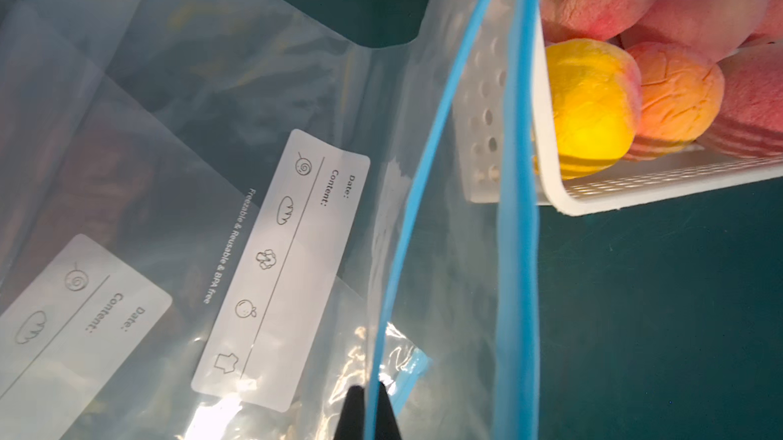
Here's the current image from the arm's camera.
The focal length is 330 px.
Query: How far does the camera sit from the white label?
Result: about 183 millimeters
Query: I'm wondering whether the white label is less wide than 100 millimeters.
Result: yes
Query: How far does the camera sit from the zip-top bag?
Result: about 182 millimeters
